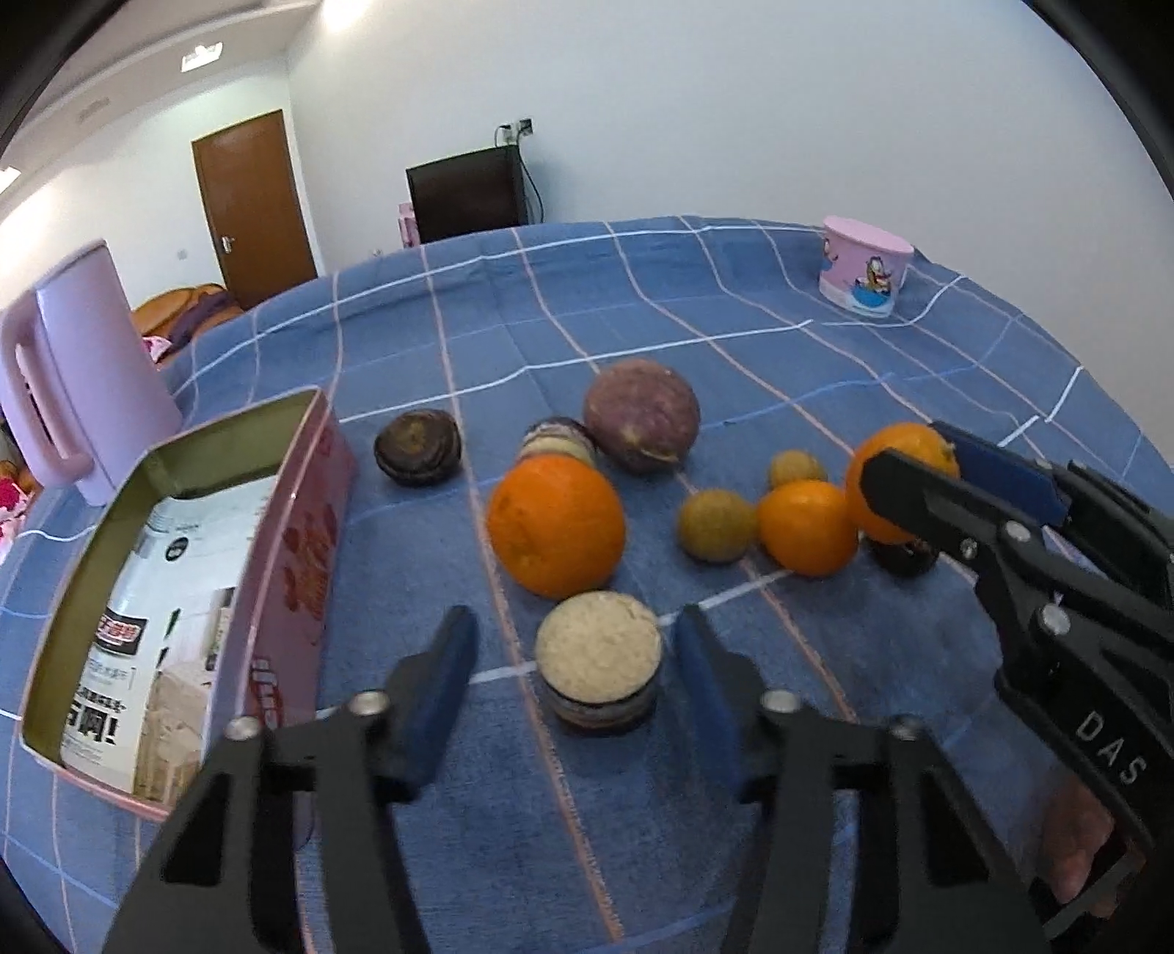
<question>If you tore the picture into two strips with a vertical tear separating the large orange seen at column 556, row 522 from the smaller orange seen at column 808, row 528, which strip would the large orange seen at column 556, row 522 be on, the left or right strip?</question>
<answer>Left.</answer>
<question>Suppose a robot must pull the pink tin box seen at column 294, row 558, not push it, so it lines up with the image centre. Which side of the pink tin box seen at column 294, row 558 should the gripper hold, left or right?</question>
<answer>Right.</answer>
<question>To wedge a folded napkin into the gap between the large orange seen at column 556, row 522 and the pink cartoon mug, which side of the large orange seen at column 556, row 522 should it go against, from the camera's view: left or right?</question>
<answer>Right.</answer>
<question>Pulling a blind down over this picture from the top, which disappears first: the large orange seen at column 556, row 522 or the pink cartoon mug?</question>
<answer>The pink cartoon mug.</answer>
<question>Would nudging the pink cartoon mug rightward in the camera's view give it more room from the dark wrinkled fruit seen at column 417, row 447?</question>
<answer>Yes.</answer>
<question>Should a planner that only sees the left half of the picture be able to grasp the smaller orange seen at column 808, row 528?</question>
<answer>No.</answer>
